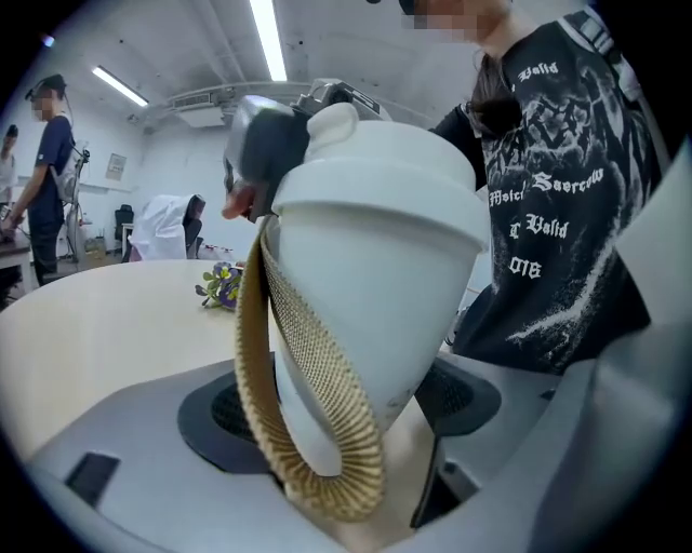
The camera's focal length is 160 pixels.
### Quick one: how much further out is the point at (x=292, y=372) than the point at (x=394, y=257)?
around 3.4 cm

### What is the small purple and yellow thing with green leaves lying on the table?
It looks like a small bunch of flowers.

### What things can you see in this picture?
A white lidded cup, a gold ribbed band, flowers, a round table, a draped chair, people and ceiling lights

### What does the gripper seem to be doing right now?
Gripping a lidded cup

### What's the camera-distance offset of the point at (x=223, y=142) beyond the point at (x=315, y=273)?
around 215.7 cm

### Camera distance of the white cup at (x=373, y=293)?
around 5.8 cm

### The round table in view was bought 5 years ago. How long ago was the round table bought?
5 years ago

